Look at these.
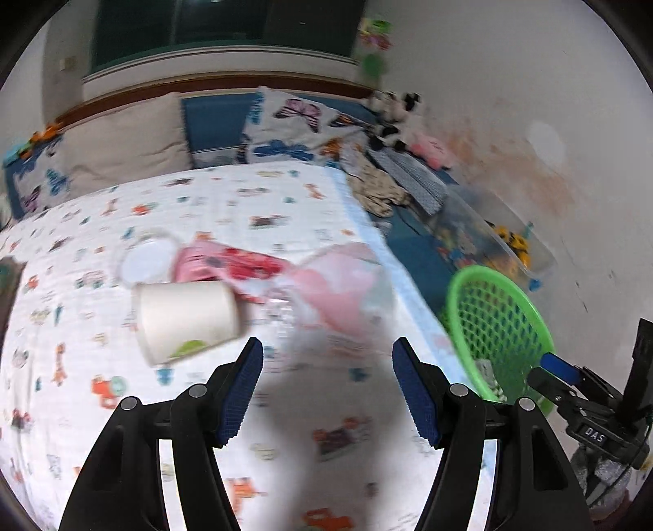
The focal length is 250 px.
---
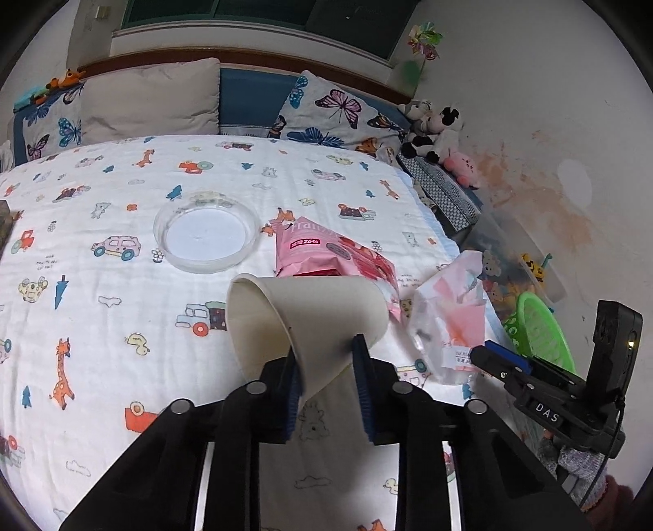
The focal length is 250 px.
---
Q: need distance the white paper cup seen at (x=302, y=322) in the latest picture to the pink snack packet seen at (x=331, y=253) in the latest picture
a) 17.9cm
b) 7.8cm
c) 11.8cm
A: b
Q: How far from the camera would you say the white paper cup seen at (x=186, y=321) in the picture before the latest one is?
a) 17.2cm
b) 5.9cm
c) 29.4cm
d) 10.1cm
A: a
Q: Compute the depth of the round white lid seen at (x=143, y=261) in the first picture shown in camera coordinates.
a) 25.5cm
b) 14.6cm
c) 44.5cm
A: a
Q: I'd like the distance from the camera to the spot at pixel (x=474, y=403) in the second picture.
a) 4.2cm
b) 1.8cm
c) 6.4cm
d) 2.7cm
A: c
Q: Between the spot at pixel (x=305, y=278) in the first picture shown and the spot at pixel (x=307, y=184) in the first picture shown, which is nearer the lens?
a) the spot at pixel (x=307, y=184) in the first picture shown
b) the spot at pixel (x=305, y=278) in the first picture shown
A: b
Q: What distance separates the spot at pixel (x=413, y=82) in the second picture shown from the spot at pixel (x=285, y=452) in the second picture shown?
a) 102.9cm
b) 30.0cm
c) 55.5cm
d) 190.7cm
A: d
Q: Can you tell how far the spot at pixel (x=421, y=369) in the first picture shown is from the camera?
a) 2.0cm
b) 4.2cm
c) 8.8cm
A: c
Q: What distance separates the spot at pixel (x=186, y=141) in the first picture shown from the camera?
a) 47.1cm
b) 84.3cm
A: b
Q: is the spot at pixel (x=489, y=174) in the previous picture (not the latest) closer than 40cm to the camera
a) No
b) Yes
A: a
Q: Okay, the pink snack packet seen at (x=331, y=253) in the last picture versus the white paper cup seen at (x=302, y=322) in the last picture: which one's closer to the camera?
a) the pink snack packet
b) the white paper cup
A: b
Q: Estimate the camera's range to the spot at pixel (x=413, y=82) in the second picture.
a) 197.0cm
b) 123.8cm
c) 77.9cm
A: b
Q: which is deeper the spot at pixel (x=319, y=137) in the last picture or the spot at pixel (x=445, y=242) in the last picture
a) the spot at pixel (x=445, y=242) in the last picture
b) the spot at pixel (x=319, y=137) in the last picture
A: b
